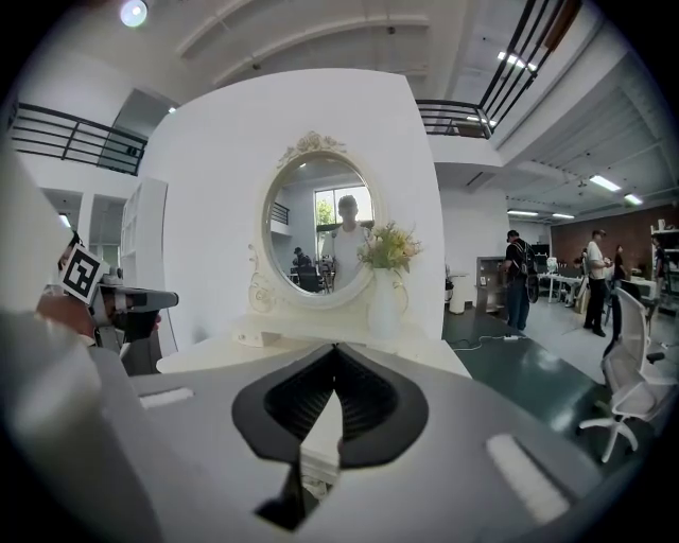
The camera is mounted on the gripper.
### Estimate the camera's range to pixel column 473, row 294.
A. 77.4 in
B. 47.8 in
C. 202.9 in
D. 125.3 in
D

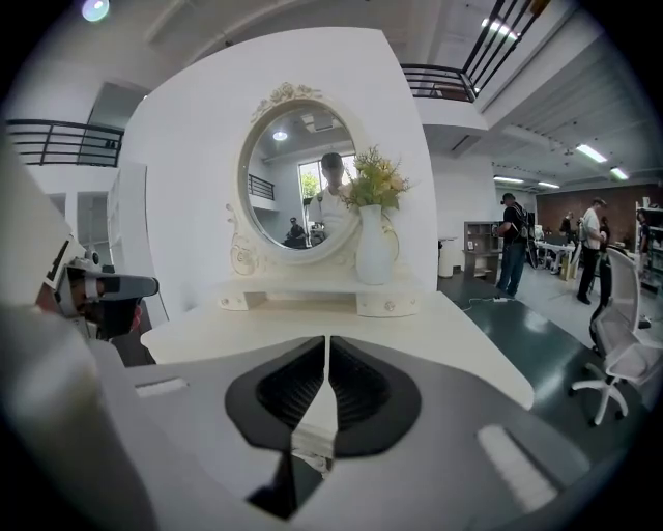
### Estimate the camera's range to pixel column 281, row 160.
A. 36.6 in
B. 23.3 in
B

